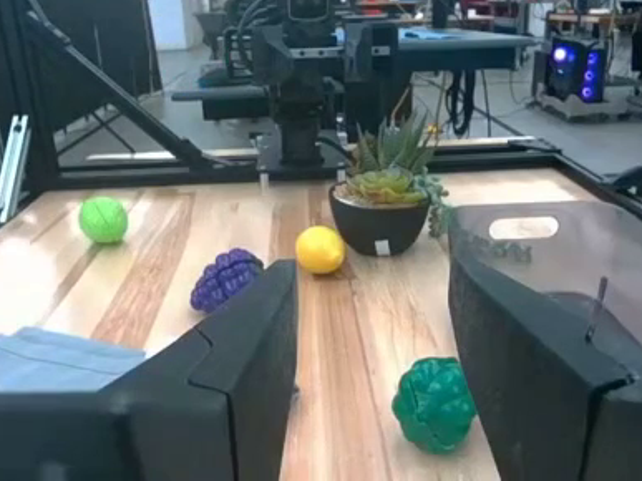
Which side of the frame, right or left, holds the dark green toy pepper at pixel (433, 408)?
right
At a constant speed, which of the dark green toy pepper at pixel (433, 408) or the potted plant would the camera reach later if heading straight for it?
the potted plant
If a portrait-mode effect kept the foreground crisp and blurred the background, which of the dark green toy pepper at pixel (433, 408) or the potted plant would end up sharper?
the dark green toy pepper
